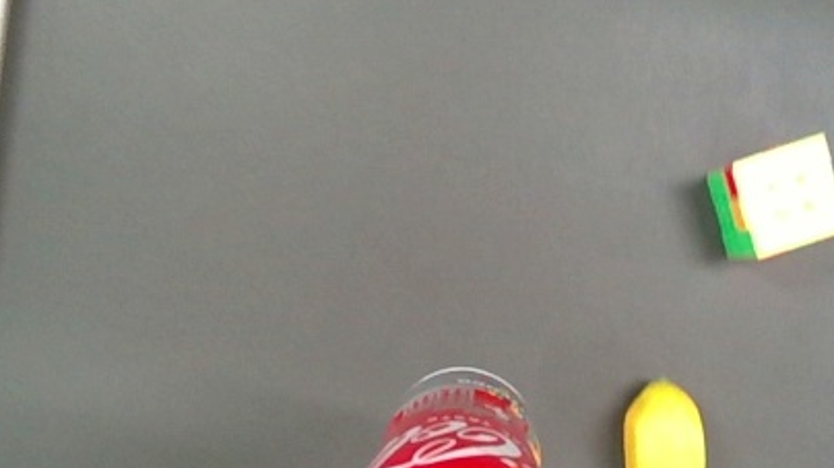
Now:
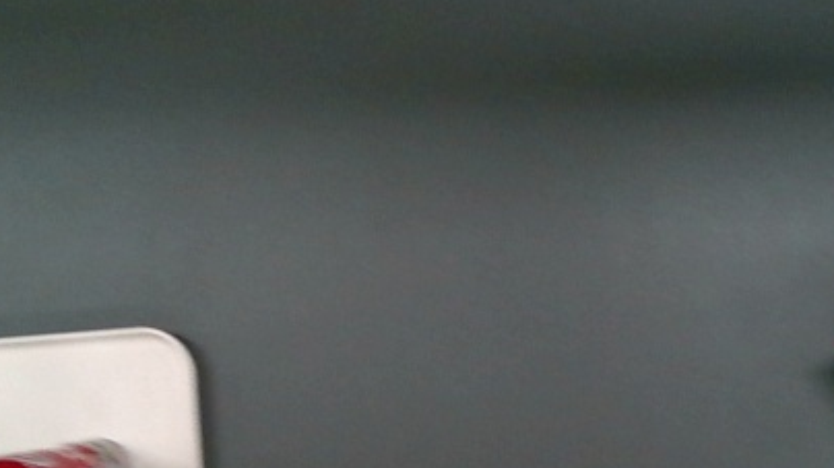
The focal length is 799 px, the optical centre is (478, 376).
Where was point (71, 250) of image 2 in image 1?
out of view
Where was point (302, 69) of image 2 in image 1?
out of view
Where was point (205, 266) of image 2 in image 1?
out of view
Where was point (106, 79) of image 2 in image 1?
out of view
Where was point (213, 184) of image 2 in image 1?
out of view
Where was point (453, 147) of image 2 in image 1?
out of view
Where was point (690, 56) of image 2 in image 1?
out of view
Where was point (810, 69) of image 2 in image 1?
out of view
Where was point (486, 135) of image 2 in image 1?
out of view
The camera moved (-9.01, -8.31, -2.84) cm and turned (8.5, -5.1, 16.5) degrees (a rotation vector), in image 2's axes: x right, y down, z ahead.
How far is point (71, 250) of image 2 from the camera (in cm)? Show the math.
In image 1: out of view, so can't triangulate
Depth ≈ 57.3 cm
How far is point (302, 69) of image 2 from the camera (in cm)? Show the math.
In image 1: out of view, so can't triangulate
Depth ≈ 56.4 cm
